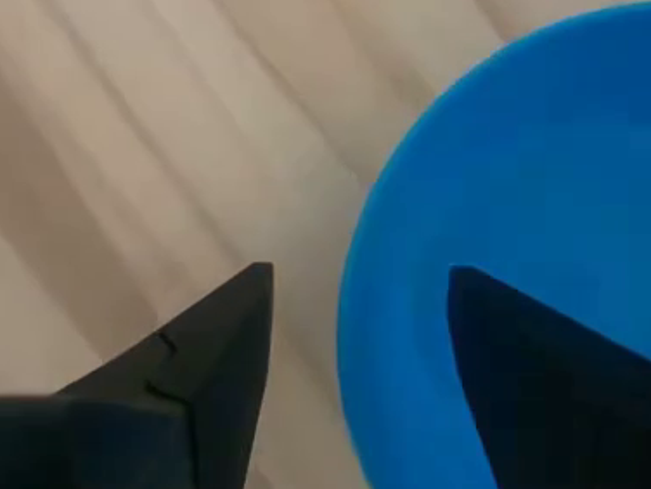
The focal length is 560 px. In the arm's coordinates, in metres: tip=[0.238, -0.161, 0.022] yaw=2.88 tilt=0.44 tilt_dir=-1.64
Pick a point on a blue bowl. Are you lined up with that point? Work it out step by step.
Blue bowl: at (638, 169)
Going straight down, the gripper lands at: (373, 265)
Error right in the picture ≈ 0.067 m
Error up in the picture ≈ 0.025 m
Picture right, in the arm's axes = (cos(yaw), sin(yaw)) = (cos(2.88), sin(2.88)) = (-0.966, 0.259)
Picture up, in the arm's axes = (-sin(yaw), cos(yaw)) = (-0.259, -0.966)
Move = error right · picture right + error up · picture up = 0.067 · (-0.966, 0.259) + 0.025 · (-0.259, -0.966) = (-0.071, -0.007) m
New position = tip + move = (0.238, -0.161) + (-0.071, -0.007) = (0.167, -0.168) m
Distance to move = √((-0.071)² + (-0.007)²) = 0.071 m
Lined up (within 0.02 m)? 0.071 ≥ 0.02, so no
